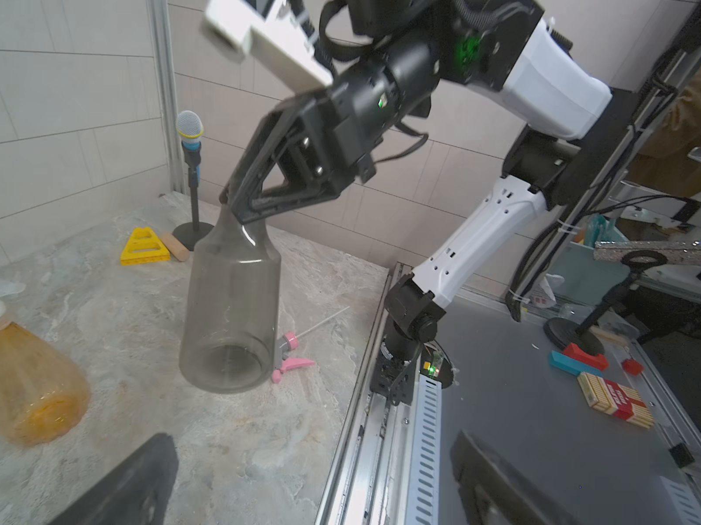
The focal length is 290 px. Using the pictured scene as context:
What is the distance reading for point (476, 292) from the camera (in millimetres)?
787

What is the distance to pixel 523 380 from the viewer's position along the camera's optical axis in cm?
58.5

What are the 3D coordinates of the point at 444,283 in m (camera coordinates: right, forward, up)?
(0.136, 0.459, -0.031)

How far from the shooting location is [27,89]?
0.469 meters

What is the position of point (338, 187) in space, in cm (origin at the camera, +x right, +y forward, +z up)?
(-1.1, 22.7, 5.3)

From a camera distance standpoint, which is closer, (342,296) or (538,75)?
(538,75)

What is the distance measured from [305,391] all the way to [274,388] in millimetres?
49

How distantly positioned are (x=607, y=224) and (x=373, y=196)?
0.512 m

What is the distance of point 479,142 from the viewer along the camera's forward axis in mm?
660

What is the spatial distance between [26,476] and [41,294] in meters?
0.301

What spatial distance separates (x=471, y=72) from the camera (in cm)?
26.2

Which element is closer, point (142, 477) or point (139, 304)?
point (142, 477)

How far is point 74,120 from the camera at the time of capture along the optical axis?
0.551m

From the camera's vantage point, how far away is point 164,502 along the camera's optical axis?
0.079 metres

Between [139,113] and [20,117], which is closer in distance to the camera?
[20,117]

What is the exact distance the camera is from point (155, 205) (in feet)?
2.445

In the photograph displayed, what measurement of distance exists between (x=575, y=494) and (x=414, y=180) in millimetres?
586
